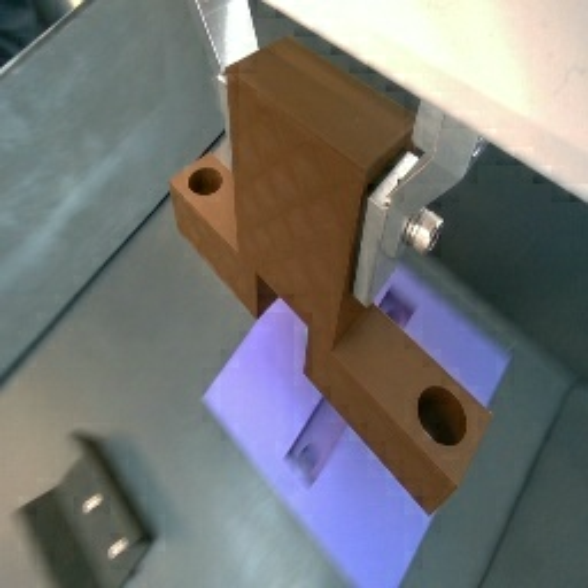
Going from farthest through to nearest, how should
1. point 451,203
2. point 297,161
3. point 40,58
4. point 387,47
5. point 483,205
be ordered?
point 40,58 → point 451,203 → point 483,205 → point 297,161 → point 387,47

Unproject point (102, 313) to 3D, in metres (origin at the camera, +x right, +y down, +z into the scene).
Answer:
(-0.254, 0.020, 0.488)

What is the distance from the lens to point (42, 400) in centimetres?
45.6

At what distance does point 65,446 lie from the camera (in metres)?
0.435

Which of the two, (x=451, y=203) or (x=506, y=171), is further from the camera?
(x=451, y=203)

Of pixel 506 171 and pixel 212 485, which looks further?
pixel 212 485

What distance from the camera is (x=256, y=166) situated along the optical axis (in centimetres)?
13.2

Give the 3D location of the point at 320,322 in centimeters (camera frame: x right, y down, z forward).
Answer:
(1.3, 0.9, 14.5)

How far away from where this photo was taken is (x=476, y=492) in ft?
1.245

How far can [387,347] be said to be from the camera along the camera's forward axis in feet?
0.505

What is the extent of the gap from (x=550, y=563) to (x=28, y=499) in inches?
21.71

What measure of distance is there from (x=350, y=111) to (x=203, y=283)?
0.400 metres

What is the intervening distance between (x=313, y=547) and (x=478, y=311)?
29.0 centimetres

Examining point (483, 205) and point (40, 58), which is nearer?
point (483, 205)

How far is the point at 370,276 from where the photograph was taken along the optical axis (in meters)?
0.120

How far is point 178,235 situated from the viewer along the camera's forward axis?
517 mm

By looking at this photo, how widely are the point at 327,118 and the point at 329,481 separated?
0.296 metres

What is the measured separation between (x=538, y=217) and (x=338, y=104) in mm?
333

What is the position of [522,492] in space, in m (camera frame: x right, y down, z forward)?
(0.249, 0.158, 0.376)

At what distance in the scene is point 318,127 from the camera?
0.352 feet

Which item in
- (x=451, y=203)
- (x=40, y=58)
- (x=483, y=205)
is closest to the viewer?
(x=483, y=205)

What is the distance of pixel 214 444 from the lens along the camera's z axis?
1.378 feet

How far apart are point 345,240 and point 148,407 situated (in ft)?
1.301
